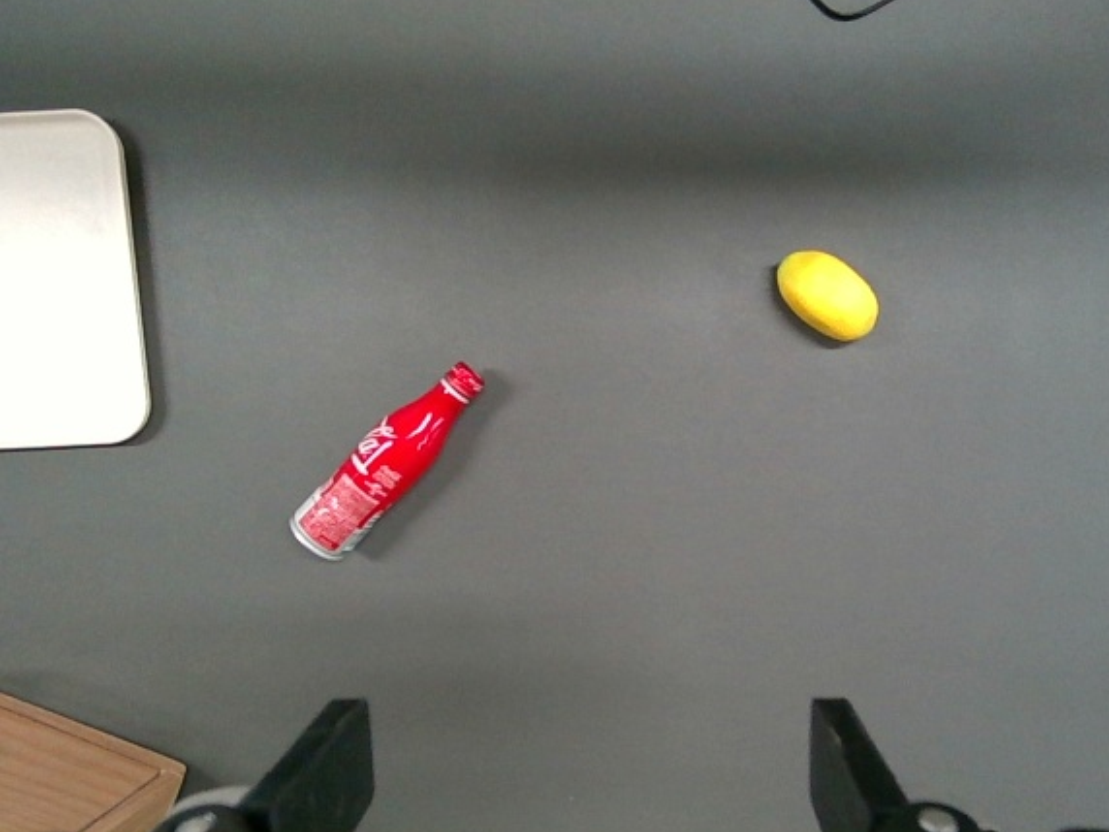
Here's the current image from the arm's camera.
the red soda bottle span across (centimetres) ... 5
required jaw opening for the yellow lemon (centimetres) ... 5
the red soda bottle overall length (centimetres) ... 18
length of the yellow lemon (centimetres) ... 8
